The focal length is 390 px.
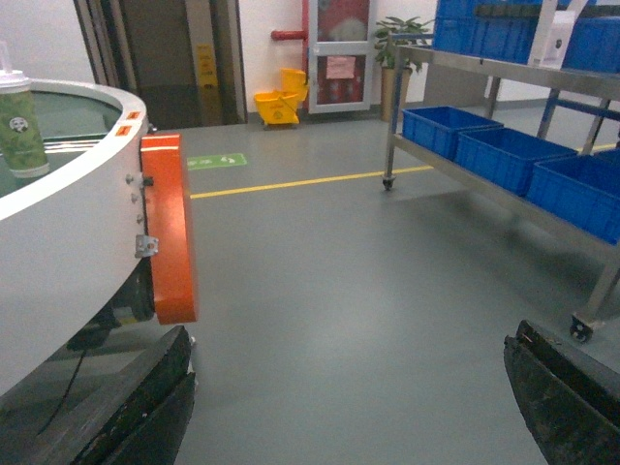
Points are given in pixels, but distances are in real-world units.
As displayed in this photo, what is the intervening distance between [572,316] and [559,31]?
1126 mm

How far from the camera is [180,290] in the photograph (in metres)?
0.891

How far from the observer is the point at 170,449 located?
0.102 meters

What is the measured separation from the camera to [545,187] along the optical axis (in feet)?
5.120

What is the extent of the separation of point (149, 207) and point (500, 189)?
148.9 centimetres

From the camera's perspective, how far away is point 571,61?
1563mm

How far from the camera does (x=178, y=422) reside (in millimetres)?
105

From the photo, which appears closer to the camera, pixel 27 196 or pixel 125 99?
pixel 27 196

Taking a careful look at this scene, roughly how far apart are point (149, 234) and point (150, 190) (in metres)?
0.101

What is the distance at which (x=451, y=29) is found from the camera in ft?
6.752

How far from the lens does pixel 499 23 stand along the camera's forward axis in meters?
1.743

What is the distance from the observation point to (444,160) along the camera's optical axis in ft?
6.800

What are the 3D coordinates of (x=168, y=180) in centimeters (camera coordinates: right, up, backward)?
(-34.2, 13.9, -88.5)

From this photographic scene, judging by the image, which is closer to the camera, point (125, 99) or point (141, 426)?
point (141, 426)

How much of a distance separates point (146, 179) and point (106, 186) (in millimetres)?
156

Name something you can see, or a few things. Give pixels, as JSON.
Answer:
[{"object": "white lid", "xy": [14, 79]}, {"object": "round white conveyor table", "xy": [59, 241]}]

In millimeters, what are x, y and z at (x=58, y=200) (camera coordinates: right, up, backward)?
(-404, 65, -604)
